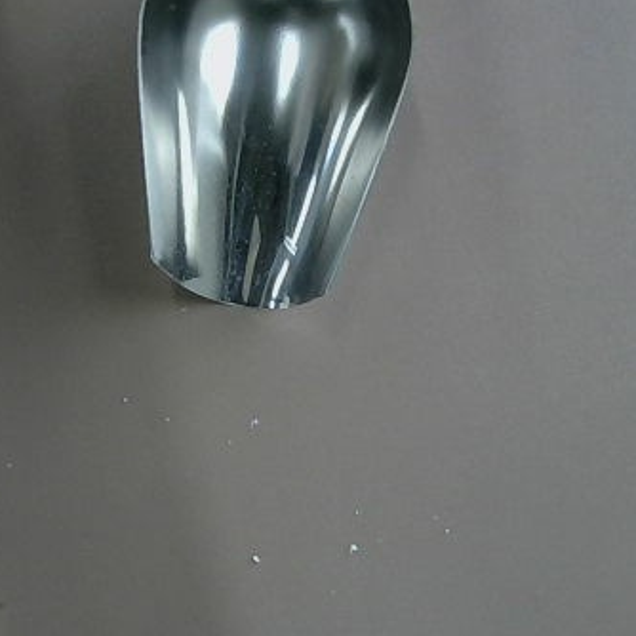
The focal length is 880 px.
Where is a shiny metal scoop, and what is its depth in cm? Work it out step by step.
Location: (277, 10)
Edge pixels: (139, 83), (402, 83)
Size in pixels = 402 - 139 = 263 px
True size ≈ 9.5 cm
Distance from the camera = focal length * true size / size in pixels = 880 * 9.5 / 263 = 31.8 cm
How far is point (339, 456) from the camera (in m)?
0.35
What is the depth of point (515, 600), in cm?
35.5
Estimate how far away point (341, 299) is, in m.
0.35
